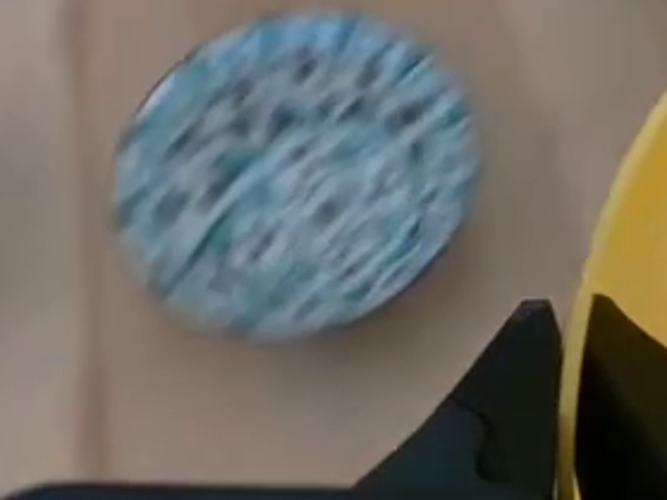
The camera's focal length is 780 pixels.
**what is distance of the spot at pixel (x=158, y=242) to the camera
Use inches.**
around 11.3 inches

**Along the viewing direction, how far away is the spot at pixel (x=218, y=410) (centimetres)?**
around 29.5 centimetres

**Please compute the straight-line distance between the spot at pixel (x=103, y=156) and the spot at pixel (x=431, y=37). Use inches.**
around 5.9 inches

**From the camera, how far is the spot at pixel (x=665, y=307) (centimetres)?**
around 11.7 centimetres

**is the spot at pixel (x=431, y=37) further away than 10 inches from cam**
yes

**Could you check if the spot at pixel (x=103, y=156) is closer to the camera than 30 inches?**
yes

